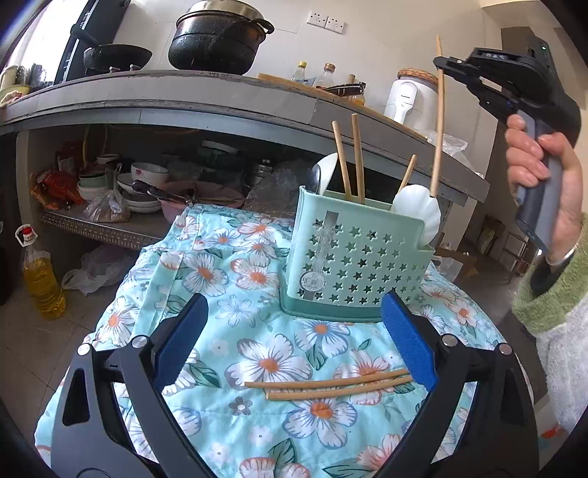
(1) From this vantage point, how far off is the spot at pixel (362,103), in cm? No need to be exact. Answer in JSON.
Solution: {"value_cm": 82}
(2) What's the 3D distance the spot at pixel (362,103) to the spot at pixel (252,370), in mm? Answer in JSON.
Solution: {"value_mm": 999}
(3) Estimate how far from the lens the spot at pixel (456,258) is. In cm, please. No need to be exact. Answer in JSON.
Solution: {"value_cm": 89}
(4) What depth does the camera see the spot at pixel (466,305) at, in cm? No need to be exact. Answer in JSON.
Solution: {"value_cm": 31}
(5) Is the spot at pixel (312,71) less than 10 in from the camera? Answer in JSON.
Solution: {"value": false}
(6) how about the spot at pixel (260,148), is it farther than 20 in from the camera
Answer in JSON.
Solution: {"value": true}
